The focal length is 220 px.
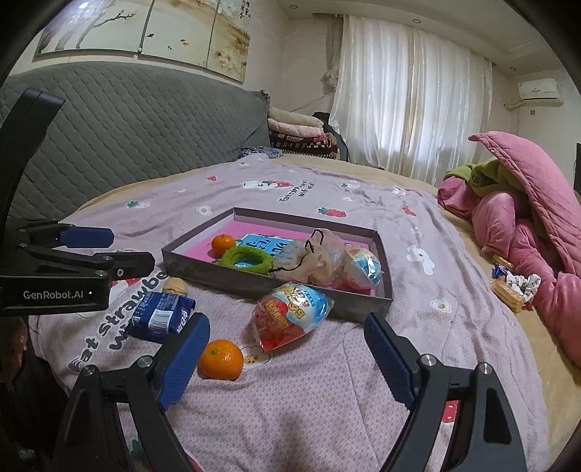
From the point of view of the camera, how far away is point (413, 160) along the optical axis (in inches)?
90.20

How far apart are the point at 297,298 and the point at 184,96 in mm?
1165

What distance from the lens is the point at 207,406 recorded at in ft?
0.445

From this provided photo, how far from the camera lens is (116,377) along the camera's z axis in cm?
5.6

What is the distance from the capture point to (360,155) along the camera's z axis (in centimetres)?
248.1

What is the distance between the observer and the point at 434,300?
0.276 m

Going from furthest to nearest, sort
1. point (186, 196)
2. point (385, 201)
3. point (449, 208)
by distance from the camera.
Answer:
point (449, 208)
point (385, 201)
point (186, 196)

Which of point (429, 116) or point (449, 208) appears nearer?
point (449, 208)

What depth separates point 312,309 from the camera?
0.195 metres

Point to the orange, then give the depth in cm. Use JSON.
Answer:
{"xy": [222, 359], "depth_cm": 16.1}

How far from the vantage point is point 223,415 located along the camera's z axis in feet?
0.431

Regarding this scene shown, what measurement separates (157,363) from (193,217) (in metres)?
0.428

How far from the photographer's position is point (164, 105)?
72.0cm

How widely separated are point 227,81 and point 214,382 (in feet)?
6.507

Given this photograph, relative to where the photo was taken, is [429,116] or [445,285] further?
[429,116]

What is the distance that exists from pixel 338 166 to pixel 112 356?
1.481 metres

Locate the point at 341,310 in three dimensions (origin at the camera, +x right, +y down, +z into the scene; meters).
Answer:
(0.058, 0.062, 0.234)

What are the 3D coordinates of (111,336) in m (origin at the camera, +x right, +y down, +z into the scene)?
(-0.189, 0.088, 0.170)
